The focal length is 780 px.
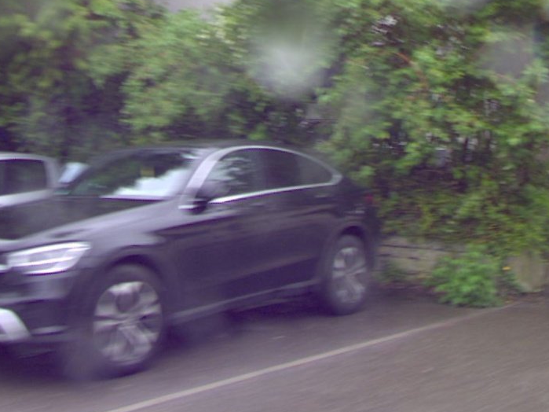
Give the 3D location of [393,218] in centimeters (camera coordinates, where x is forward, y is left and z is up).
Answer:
(903, -128, -13)

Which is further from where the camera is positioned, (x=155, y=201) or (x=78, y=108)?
(x=78, y=108)

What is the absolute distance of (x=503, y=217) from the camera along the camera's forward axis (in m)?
8.43

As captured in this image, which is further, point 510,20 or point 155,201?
point 510,20

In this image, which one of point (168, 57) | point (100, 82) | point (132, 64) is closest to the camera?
point (168, 57)

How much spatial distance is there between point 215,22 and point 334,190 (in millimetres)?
3224

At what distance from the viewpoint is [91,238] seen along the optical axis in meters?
4.93

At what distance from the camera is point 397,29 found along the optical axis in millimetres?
8778

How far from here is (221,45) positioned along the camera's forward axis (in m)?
9.33

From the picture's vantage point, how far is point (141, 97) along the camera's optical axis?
31.5 feet

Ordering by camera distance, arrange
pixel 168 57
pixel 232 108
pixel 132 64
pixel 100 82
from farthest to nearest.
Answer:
1. pixel 100 82
2. pixel 132 64
3. pixel 232 108
4. pixel 168 57

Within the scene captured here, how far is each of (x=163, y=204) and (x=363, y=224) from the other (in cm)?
274

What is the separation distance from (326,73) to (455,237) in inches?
90.3

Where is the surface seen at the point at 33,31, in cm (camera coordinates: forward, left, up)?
(977, 315, 220)

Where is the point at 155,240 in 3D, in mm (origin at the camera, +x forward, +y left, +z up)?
(5309, 810, -228)

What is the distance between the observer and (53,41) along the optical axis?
9753 millimetres

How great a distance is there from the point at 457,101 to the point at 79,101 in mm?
5297

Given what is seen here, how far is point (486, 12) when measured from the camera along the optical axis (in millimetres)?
8137

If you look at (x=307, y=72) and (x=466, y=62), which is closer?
(x=466, y=62)

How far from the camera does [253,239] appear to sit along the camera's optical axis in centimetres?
624

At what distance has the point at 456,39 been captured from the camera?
28.8ft

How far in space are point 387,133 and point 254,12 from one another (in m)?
2.24

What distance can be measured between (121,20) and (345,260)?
5131 mm
